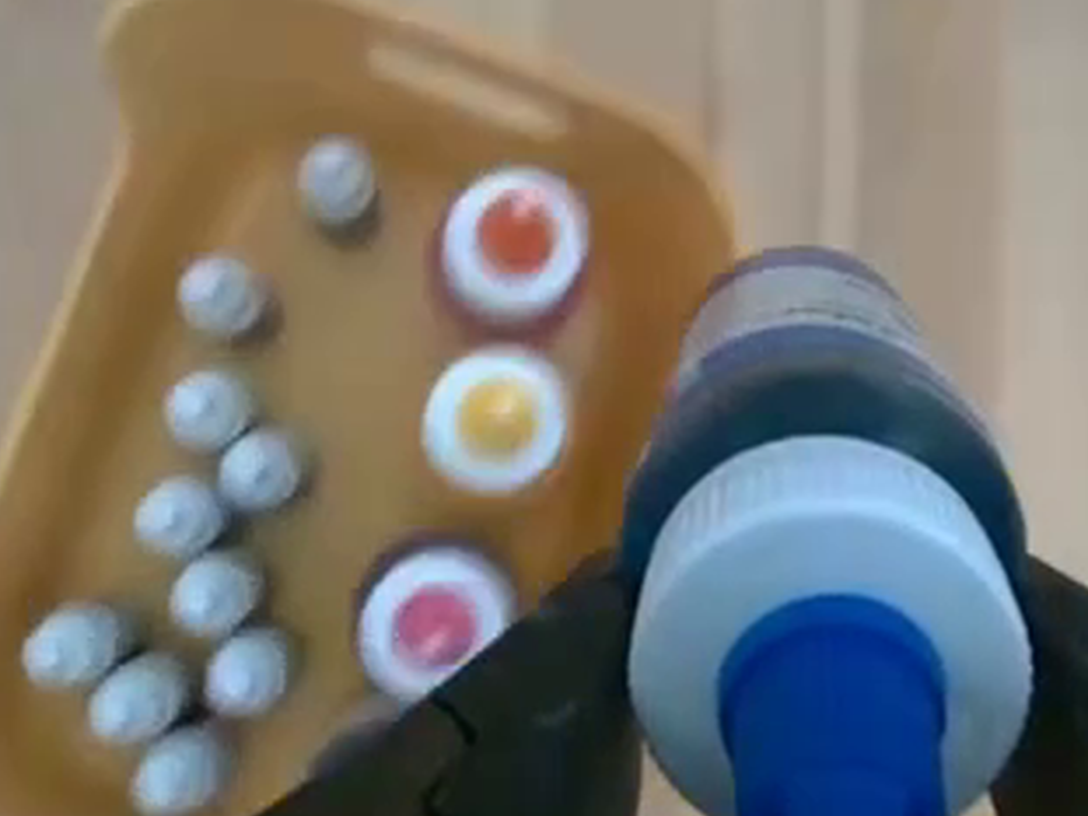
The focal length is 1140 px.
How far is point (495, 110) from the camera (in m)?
0.260
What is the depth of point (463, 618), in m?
0.213
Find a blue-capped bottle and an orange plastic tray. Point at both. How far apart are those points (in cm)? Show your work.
Blue-capped bottle: at (823, 509), depth ~ 7.9 cm
Orange plastic tray: at (253, 61), depth ~ 25.8 cm
Difference in the image plane ~ 13.7 cm
Depth difference = 25.8 - 7.9 = 17.9 cm
Total distance = sqrt(difference in the image plane**2 + depth difference**2) = sqrt(13.7**2 + 17.9**2) = 22.5 cm
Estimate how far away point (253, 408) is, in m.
0.280
